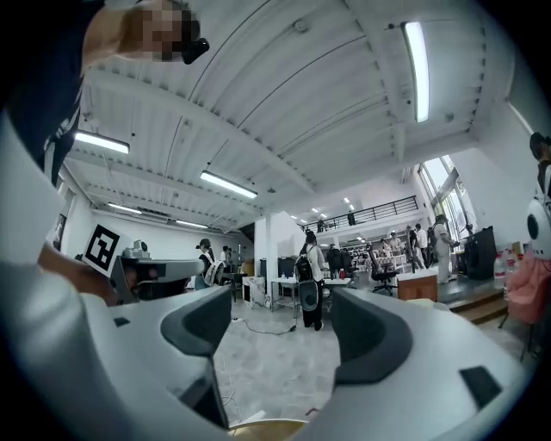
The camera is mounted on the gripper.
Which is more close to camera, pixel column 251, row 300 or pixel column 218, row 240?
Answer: Pixel column 251, row 300.
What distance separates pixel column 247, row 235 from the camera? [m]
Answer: 5.07m.
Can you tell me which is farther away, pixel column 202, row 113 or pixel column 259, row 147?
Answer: Pixel column 259, row 147.
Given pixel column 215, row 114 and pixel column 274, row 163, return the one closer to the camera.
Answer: Pixel column 215, row 114.
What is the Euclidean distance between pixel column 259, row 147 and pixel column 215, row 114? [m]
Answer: 0.77m.
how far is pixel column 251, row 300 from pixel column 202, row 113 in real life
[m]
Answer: 3.91m.
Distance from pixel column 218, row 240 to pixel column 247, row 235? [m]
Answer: 1.17m.
